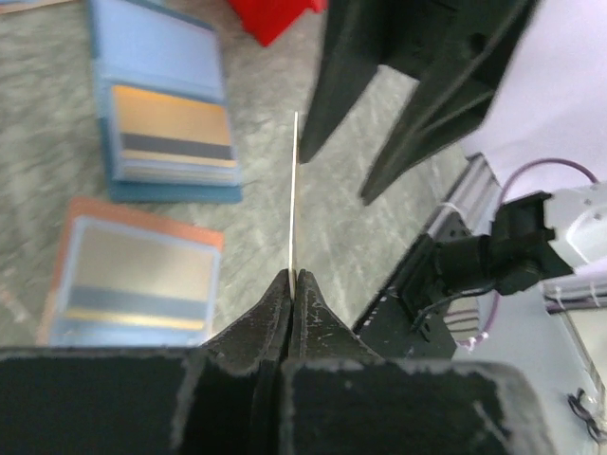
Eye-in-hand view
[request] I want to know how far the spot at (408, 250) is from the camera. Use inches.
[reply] 18.9 inches.
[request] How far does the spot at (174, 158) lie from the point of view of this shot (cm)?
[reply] 28.8 centimeters.
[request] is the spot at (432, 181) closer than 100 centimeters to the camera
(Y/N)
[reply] Y.
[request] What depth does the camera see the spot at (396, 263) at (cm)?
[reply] 45.7 centimeters.
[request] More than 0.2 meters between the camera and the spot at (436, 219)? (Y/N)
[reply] Y.
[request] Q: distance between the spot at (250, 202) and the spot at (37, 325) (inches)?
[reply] 6.8 inches.
